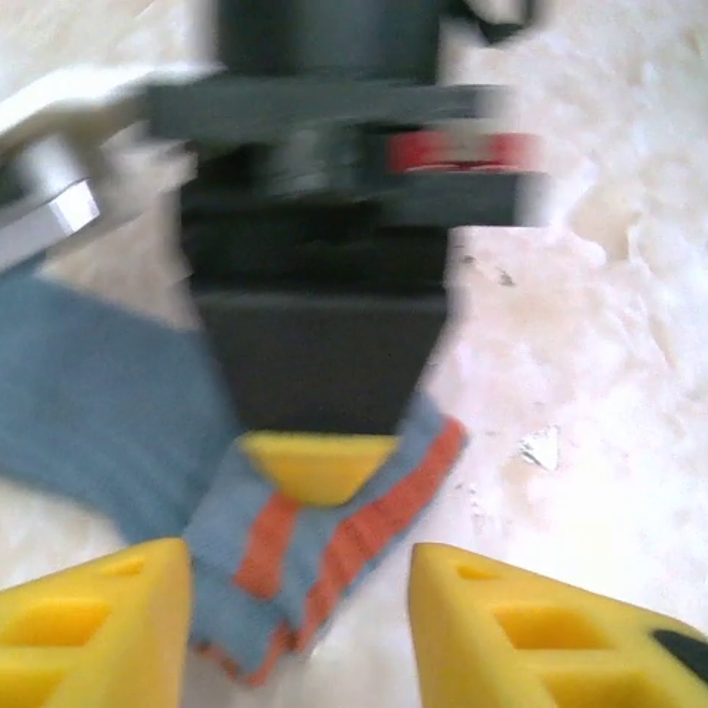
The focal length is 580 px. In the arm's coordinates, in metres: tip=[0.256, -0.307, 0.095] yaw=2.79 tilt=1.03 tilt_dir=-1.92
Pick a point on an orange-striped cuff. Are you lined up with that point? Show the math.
Orange-striped cuff: at (320, 546)
Going straight down, the gripper lands at: (299, 621)
Error right in the picture ≈ 0.005 m
Error up in the picture ≈ 0.018 m
Picture right, in the arm's axes = (cos(yaw), sin(yaw)) = (cos(2.79), sin(2.79)) = (-0.939, 0.344)
Picture up, in the arm's axes = (-sin(yaw), cos(yaw)) = (-0.344, -0.939)
Move = error right × picture right + error up × picture up = 0.005 × (-0.939, 0.344) + 0.018 × (-0.344, -0.939) = (-0.011, -0.015) m
Goal = tip + move = (0.256, -0.307) + (-0.011, -0.015) = (0.245, -0.322) m
Distance to move = √((-0.011)² + (-0.015)²) = 0.019 m
Lined up (within 0.02 m)? 0.019 < 0.02, so yes
